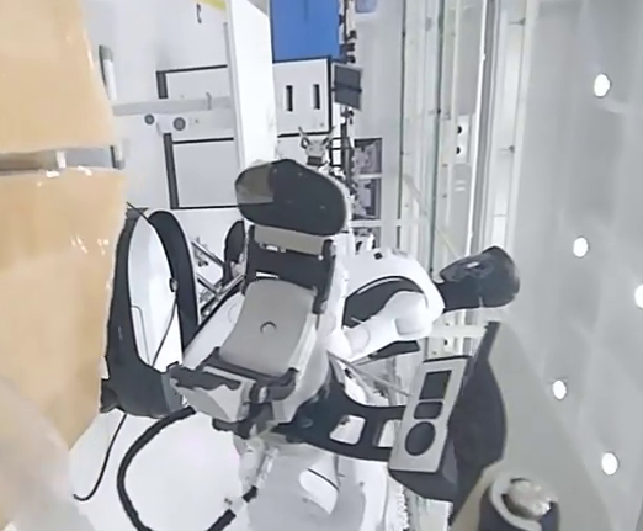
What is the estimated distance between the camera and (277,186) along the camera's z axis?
30.0 cm

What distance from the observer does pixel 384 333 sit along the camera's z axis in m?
1.806

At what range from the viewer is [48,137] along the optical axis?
7.81 inches

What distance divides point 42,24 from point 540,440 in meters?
0.199

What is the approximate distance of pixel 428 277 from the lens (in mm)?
1961

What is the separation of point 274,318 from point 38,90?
6.65 inches

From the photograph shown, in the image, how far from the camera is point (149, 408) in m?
1.902

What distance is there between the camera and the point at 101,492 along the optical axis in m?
2.131

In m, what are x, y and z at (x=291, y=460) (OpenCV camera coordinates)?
(-0.018, 0.128, 0.387)

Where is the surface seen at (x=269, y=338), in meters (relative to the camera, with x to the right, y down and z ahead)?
(-0.027, 0.038, 0.310)

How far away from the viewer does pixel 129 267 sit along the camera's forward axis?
1757 mm

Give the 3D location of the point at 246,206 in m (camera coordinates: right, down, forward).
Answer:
(-0.038, -0.031, 0.308)

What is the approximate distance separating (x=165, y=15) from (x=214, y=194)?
102.2cm

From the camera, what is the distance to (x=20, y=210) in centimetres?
18.2

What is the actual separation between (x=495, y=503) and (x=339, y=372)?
310mm

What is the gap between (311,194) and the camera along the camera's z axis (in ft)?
0.983
